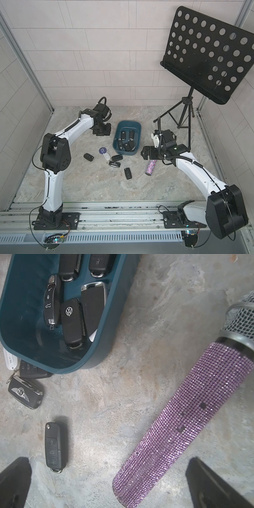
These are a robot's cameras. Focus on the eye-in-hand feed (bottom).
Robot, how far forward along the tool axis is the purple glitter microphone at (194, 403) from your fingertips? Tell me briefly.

Still 6.1cm.

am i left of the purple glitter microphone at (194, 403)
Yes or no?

yes

